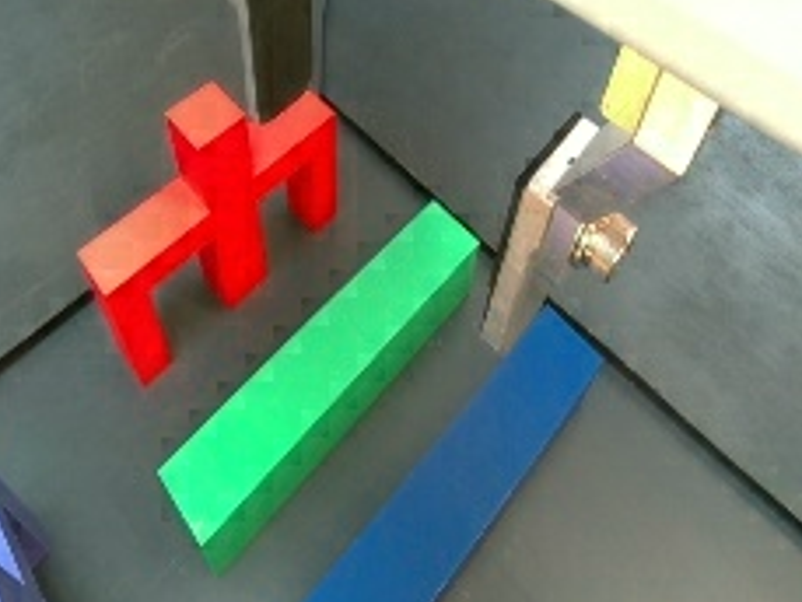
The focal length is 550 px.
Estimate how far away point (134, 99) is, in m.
0.36
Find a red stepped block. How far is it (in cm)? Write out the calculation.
Location: (229, 162)
Edges: (100, 303), (319, 102)
Apparent size = √((319 − 100)² + (303 − 102)²) = 297 px
Physical size ≈ 15.6 cm
Distance = focal length × physical size / apparent size = 550 × 15.6 / 297 = 28.9 cm
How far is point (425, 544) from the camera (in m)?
0.24
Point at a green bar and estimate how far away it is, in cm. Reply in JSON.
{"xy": [264, 442], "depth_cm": 26.5}
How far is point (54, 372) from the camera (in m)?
0.33
